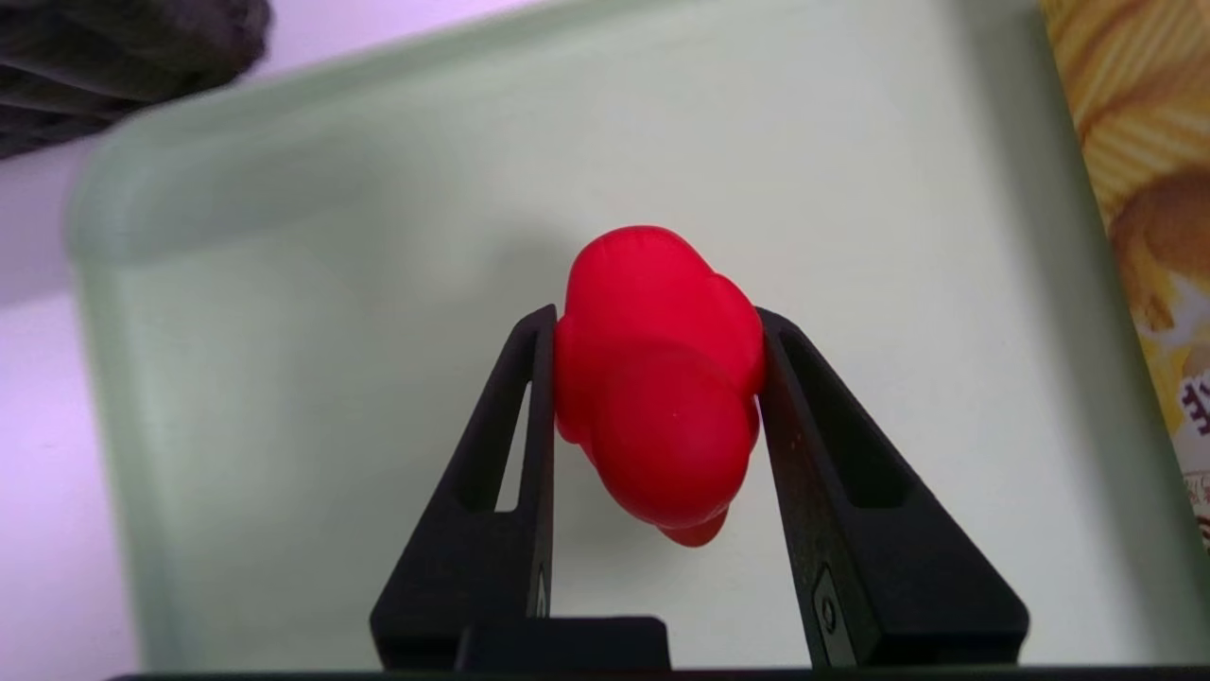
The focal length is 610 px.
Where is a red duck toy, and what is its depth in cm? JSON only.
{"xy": [657, 379], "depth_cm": 10.8}
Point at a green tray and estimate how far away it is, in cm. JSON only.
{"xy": [285, 379], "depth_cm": 18.5}
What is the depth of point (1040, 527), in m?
0.170
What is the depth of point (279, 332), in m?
0.187
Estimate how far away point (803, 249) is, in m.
0.181
